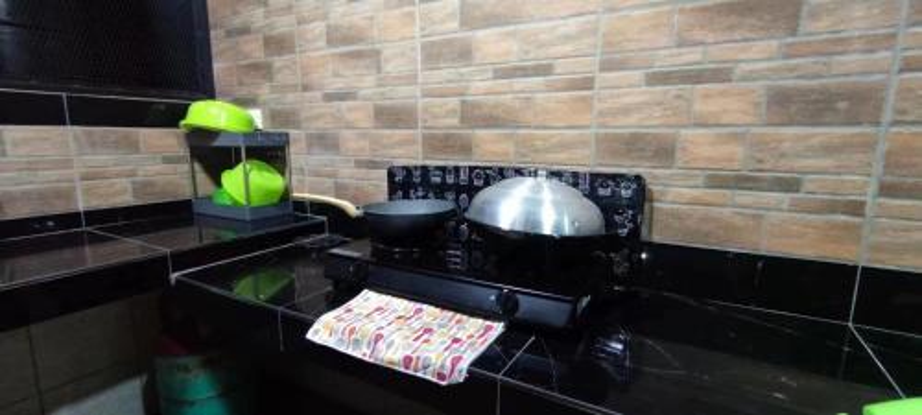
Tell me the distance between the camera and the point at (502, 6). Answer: approx. 1.48 metres
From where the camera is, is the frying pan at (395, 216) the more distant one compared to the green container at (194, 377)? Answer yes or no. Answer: no
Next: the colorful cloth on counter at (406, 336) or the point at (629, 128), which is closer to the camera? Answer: the colorful cloth on counter at (406, 336)
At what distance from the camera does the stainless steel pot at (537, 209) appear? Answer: approx. 1.21 metres
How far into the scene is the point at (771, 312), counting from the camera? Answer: approx. 1.24 metres
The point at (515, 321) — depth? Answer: approx. 1.11 metres
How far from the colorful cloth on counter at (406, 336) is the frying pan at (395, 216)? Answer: approx. 0.37 metres
